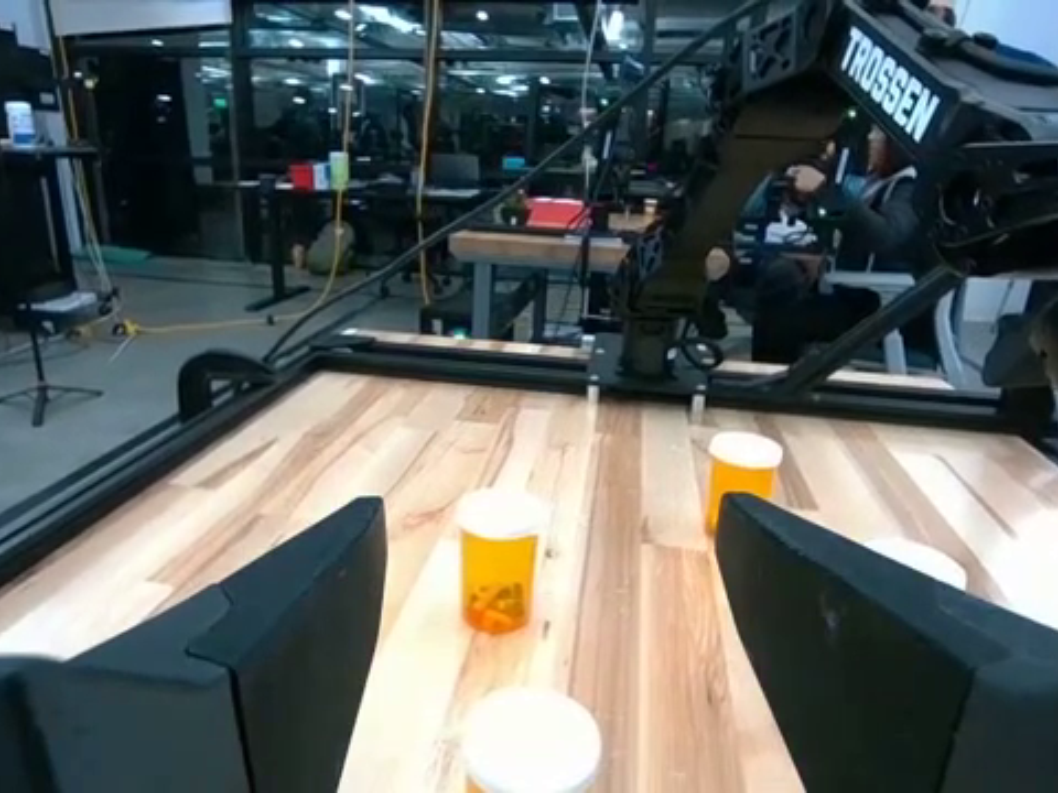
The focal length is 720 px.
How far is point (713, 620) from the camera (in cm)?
40.7
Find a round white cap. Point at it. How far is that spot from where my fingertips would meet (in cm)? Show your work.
Where the fingertips would meet: pixel (561, 529), depth ≈ 11.0 cm
Round white cap: pixel (497, 514), depth ≈ 37.7 cm
Forward = object depth - fingertip depth = 37.7 - 11.0 = 26.7 cm
Right of the fingertips ≈ -0.9 cm
Down from the fingertips ≈ 3.9 cm
Distance = √(forward² + right² + down²) = √(26.7² + (-0.9)² + 3.9²) = 27.0 cm
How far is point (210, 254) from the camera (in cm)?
438.4
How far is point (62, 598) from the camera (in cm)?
39.4
